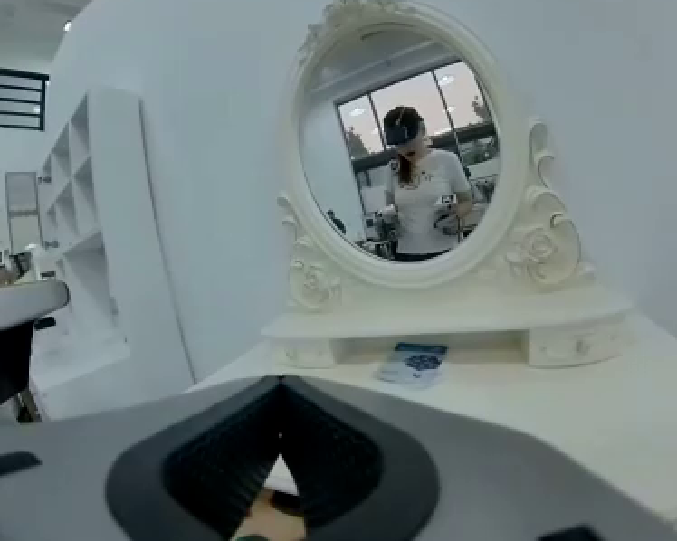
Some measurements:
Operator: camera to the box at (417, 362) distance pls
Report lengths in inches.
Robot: About 21.4 in.
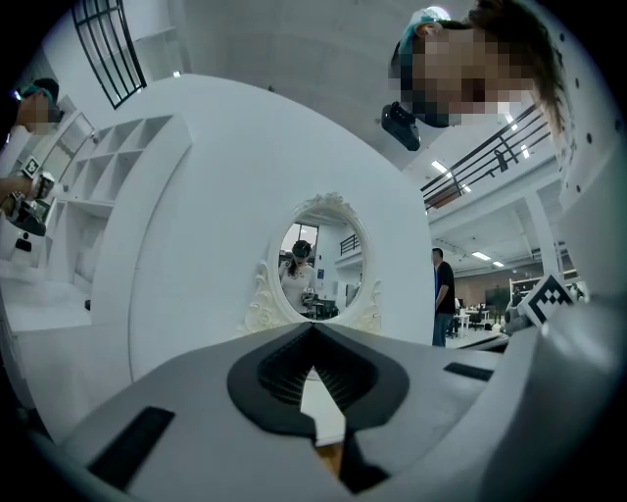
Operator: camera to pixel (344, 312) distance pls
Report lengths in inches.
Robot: About 27.2 in.
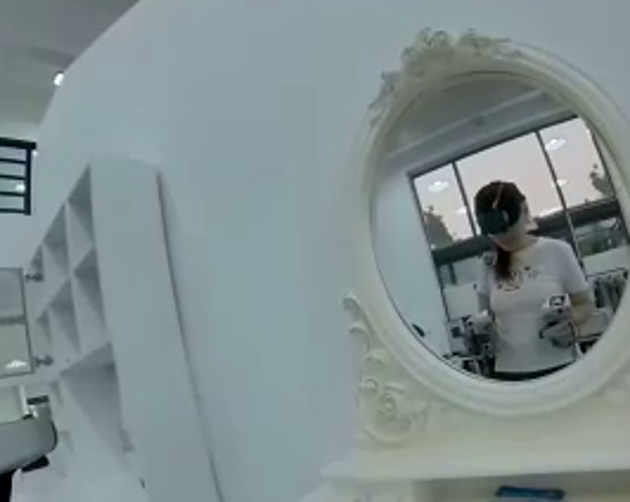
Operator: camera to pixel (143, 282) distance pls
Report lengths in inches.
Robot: About 43.6 in.
